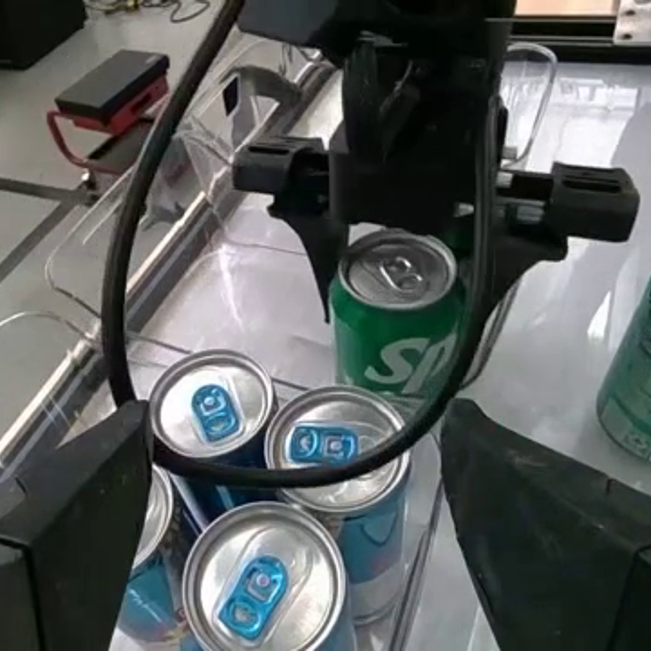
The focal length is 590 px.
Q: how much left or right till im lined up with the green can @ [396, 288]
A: 5.8 cm right
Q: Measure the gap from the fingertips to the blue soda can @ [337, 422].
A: 10.9 cm
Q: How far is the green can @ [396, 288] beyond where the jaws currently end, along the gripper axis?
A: 16.3 cm
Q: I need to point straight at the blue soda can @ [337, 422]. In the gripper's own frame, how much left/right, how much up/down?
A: 2.3 cm right, 5.0 cm down
